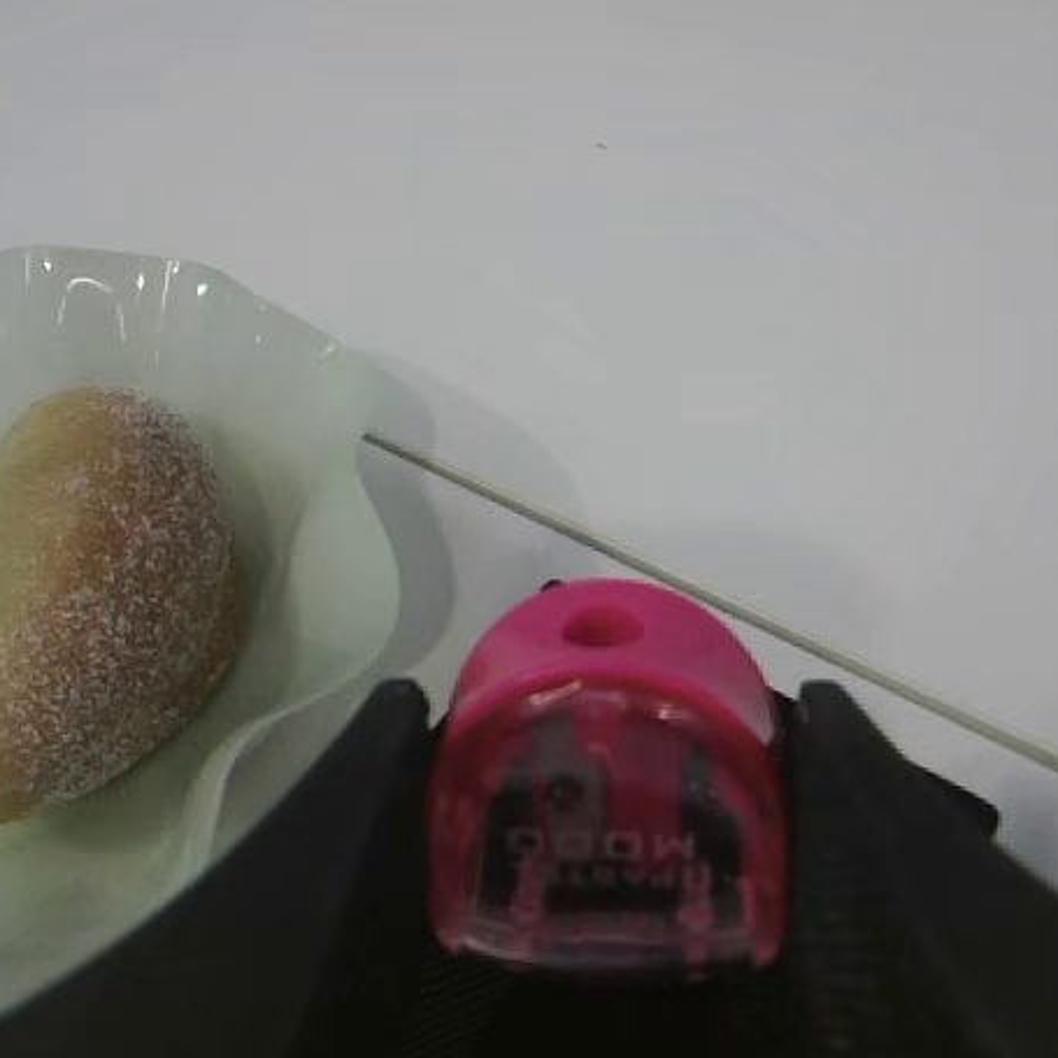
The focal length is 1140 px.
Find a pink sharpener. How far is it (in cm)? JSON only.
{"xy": [603, 803], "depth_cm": 10.9}
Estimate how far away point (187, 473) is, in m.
0.270
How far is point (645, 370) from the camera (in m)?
0.359
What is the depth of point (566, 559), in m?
0.313
